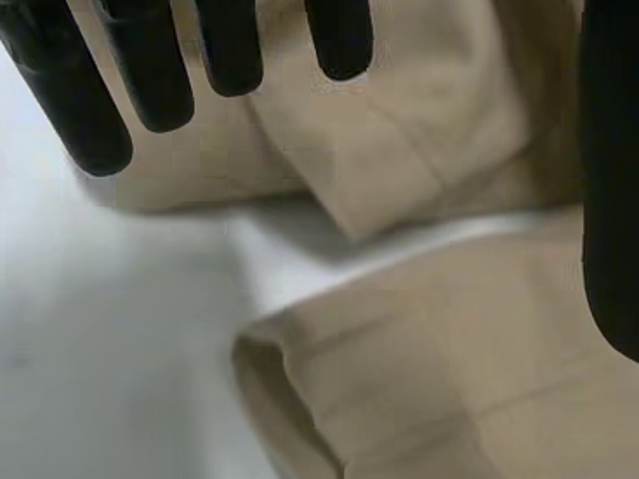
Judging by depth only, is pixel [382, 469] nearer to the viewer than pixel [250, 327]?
yes
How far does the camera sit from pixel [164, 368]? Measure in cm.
approximately 17.7cm
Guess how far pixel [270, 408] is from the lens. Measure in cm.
approximately 16.6cm
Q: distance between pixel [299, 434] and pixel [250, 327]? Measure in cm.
approximately 3.5cm
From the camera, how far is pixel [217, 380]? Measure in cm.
approximately 17.4cm
